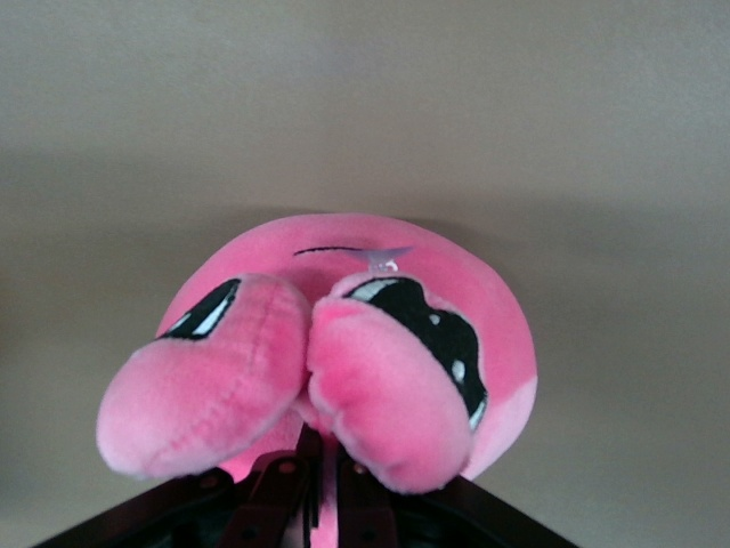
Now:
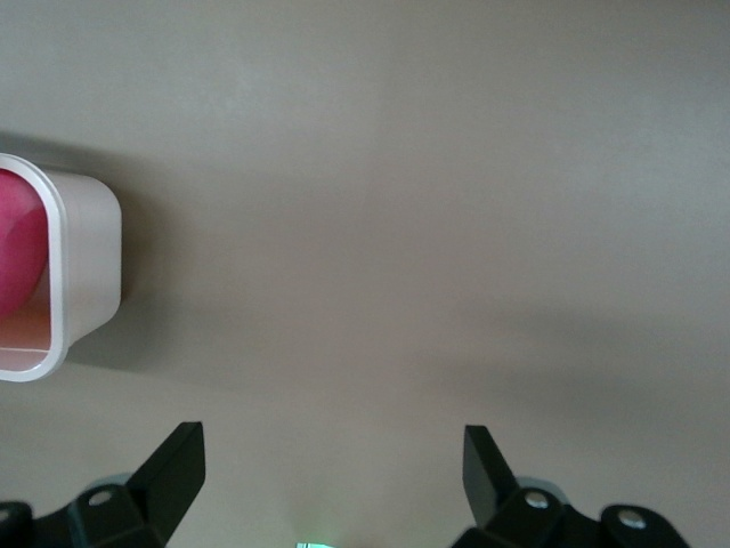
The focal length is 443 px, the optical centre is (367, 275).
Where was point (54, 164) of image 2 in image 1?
out of view
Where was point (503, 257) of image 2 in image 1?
[602, 291]
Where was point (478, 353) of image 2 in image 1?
[547, 455]
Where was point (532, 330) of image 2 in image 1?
[647, 414]
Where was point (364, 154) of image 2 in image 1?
[305, 95]
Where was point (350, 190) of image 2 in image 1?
[284, 176]
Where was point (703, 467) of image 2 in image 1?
out of view
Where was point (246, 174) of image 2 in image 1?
[58, 155]
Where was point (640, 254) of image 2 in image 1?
out of view
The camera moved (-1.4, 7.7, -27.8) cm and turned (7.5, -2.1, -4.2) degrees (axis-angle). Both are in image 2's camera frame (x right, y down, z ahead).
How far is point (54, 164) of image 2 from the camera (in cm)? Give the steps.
Match in image 1: out of view, so can't triangulate
Depth ≈ 55.8 cm
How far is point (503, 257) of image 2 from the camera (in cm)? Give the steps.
Match in image 1: (602, 291)
Lens distortion: small
Without the rotation = (602, 291) rotated by (-7.5, 2.1, 4.2) degrees = (623, 369)
Disparity in x = 623 - 503 = 120 px
Pixels from centre = 623 - 367 = 256 px
Depth = (focal length * move right - pixels from centre * move ahead) / disparity = (443 * (-1.4) - 256 * (-27.8)) / 120 = (-620.2 - (-7116.8)) / 120 = 6496.6 / 120 = 54.1 cm
